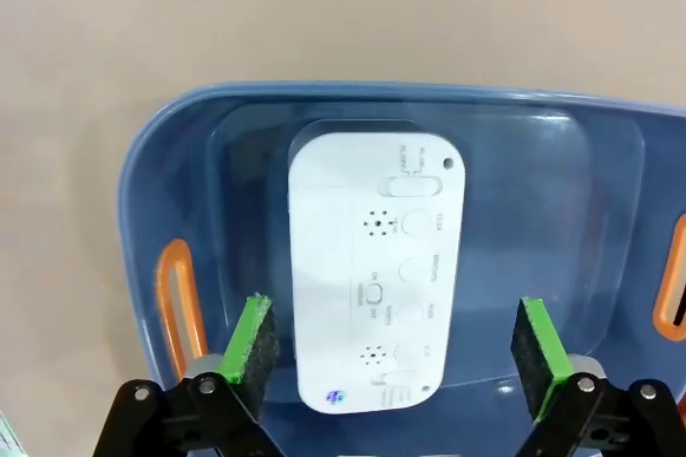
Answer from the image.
Input: If you faced the camera, which of your ears, right or left, would be nearer to the blue basket located at <586, 187>? Return JSON.
Output: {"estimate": "left"}
Input: Which half of a non-mirrored copy of this photo contains the part of the blue basket located at <586, 187>, right or left? Return JSON.
Output: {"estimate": "right"}
